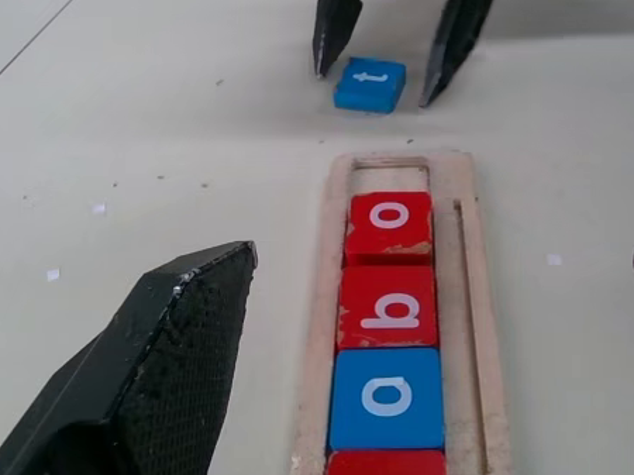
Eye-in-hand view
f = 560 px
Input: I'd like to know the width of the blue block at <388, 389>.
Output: Roughly 31 millimeters.
